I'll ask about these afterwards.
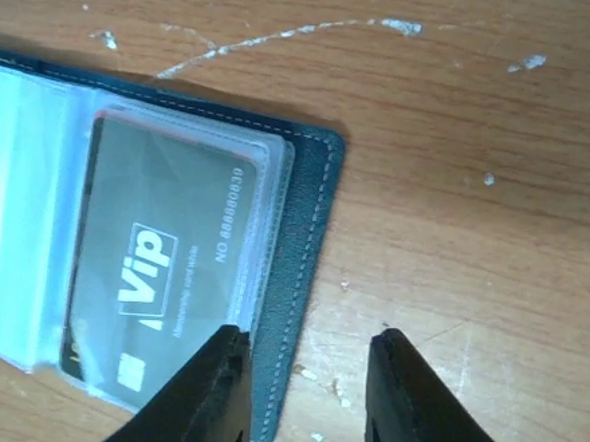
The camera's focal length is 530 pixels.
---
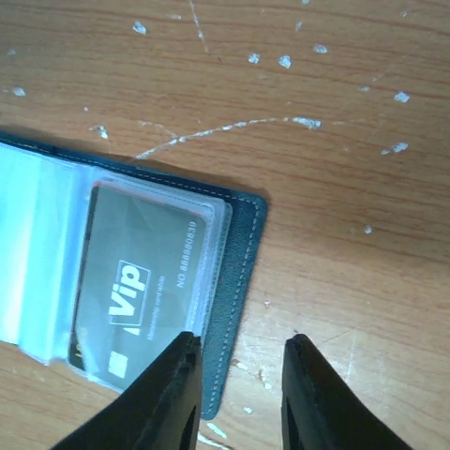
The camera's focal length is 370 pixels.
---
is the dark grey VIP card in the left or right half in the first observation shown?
Left.
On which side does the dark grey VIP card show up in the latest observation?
Left.
